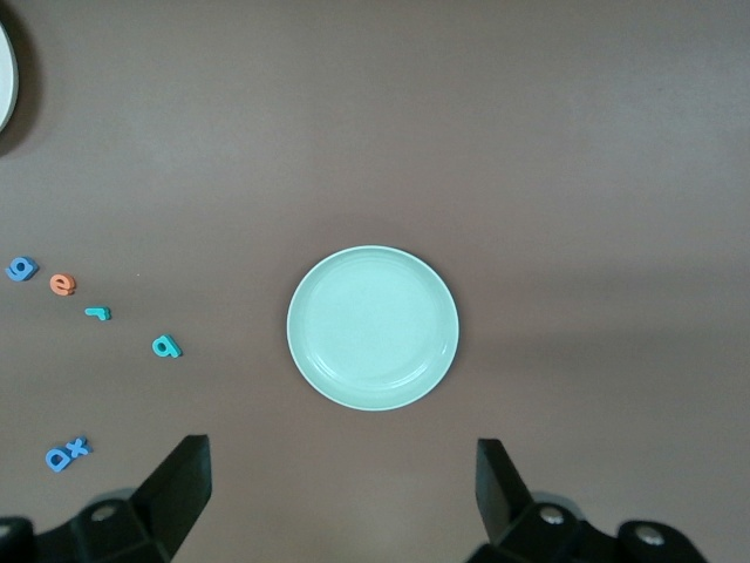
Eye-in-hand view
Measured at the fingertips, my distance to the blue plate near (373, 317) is 0.376 m.
